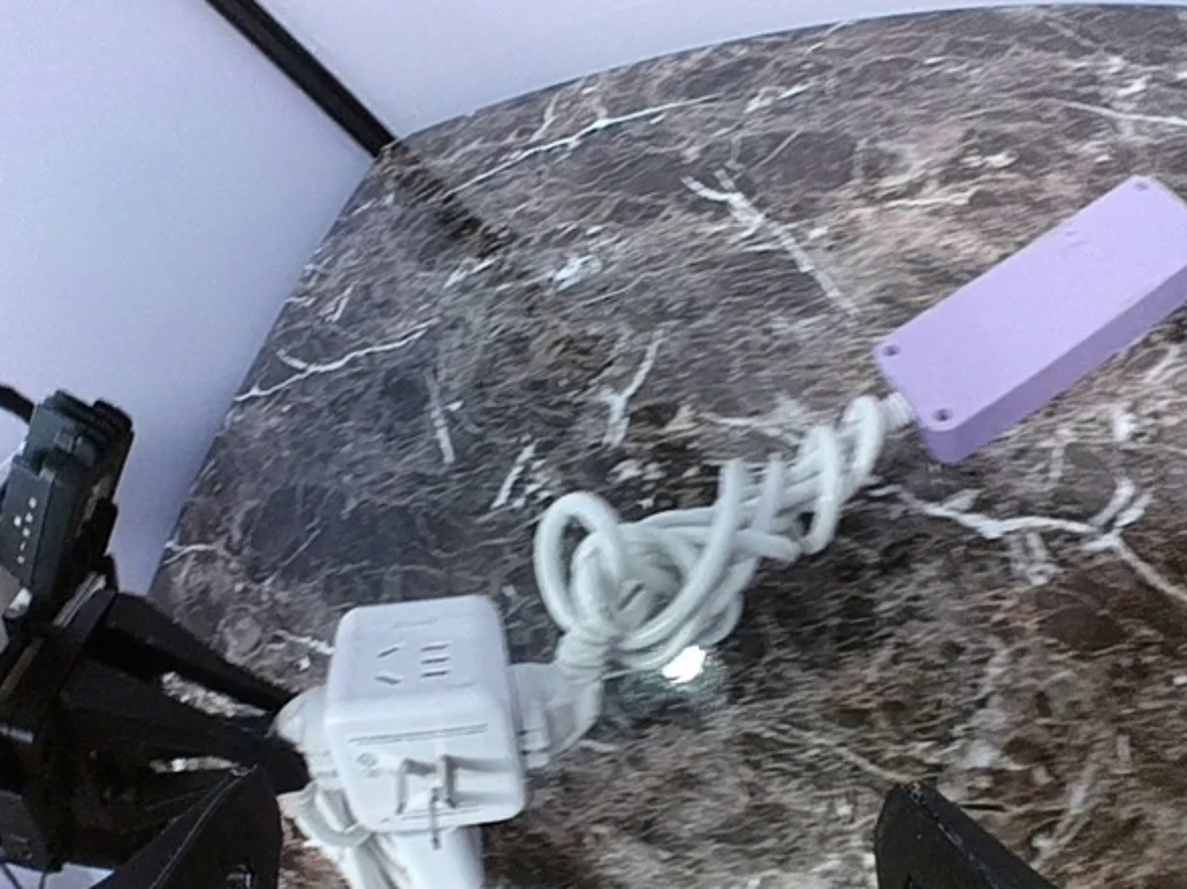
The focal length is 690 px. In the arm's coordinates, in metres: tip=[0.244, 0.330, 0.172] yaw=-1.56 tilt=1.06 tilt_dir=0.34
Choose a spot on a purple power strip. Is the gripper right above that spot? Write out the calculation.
Purple power strip: at (1070, 300)
Spot straight below the gripper: (829, 827)
Gap right in the picture ≈ 0.131 m
Gap up in the picture ≈ 0.165 m
Picture right, in the arm's axes = (cos(yaw), sin(yaw)) = (cos(-1.56), sin(-1.56)) = (0.011, -1.000)
Picture up, in the arm's axes = (-sin(yaw), cos(yaw)) = (1.000, 0.011)
Move = gap right × picture right + gap up × picture up = 0.131 × (0.011, -1.000) + 0.165 × (1.000, 0.011) = (0.166, -0.129) m
New position = tip + move = (0.244, 0.330) + (0.166, -0.129) = (0.410, 0.201) m
Length of the move = √(0.166² + (-0.129)²) = 0.210 m
Lined up (within 0.02 m)? 0.210 ≥ 0.02, so no
